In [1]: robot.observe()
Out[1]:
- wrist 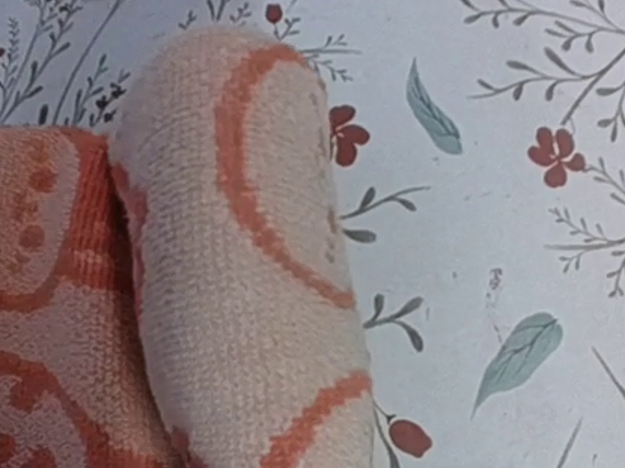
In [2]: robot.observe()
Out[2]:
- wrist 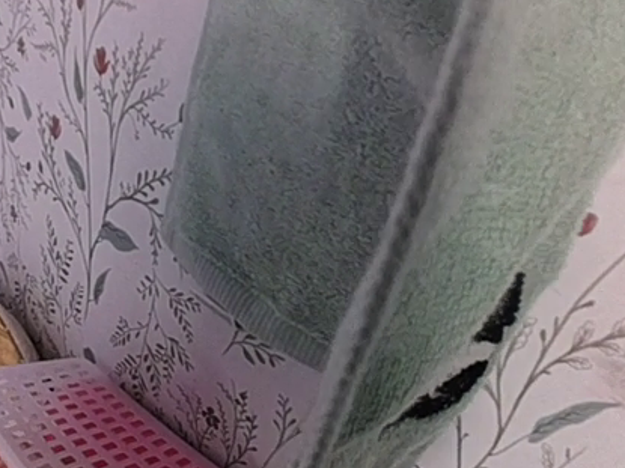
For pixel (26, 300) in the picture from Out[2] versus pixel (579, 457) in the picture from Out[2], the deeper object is pixel (26, 300) in the picture from Out[2].
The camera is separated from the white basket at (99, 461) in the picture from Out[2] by 23.7cm.
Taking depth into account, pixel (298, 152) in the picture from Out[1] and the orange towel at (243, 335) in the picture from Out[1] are 3.0cm apart.
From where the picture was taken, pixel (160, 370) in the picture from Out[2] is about 28.8cm away.
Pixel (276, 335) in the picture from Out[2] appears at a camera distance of 21.6cm.
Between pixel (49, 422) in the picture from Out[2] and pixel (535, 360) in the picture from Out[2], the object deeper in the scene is pixel (49, 422) in the picture from Out[2].
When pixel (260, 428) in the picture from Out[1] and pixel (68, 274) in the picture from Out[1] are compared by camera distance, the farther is pixel (68, 274) in the picture from Out[1].
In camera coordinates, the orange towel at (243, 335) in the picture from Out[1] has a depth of 7.0cm.
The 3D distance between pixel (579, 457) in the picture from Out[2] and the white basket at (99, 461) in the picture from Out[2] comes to 22.6cm.
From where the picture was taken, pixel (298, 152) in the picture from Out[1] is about 8.2cm away.
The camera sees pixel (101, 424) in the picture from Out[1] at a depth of 9.0cm.
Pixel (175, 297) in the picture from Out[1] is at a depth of 7.3cm.
